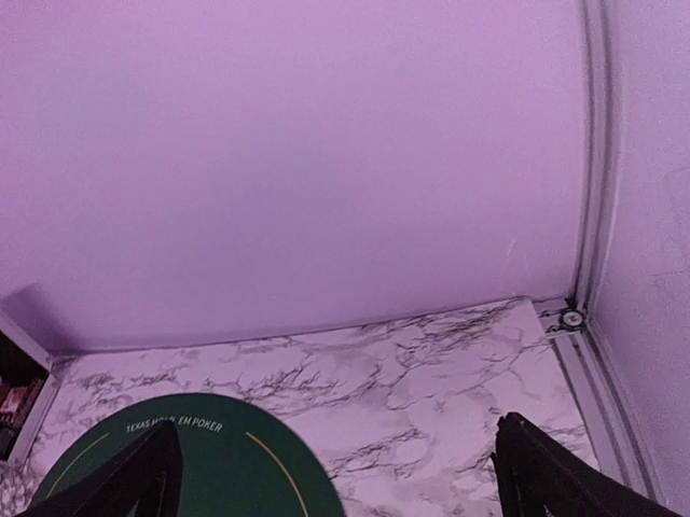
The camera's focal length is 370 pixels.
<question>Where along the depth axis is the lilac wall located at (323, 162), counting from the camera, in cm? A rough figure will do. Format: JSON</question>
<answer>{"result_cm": 38}</answer>
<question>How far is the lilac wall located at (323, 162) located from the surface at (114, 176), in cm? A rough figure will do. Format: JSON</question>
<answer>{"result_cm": 27}</answer>
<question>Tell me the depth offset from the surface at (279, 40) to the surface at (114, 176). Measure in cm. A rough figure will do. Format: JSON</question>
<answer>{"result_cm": 10}</answer>
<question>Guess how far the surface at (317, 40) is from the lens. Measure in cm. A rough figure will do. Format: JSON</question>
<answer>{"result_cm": 31}</answer>
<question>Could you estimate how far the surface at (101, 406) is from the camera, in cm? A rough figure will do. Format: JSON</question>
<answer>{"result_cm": 49}</answer>
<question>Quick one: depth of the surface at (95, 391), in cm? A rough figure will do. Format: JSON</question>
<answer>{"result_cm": 52}</answer>
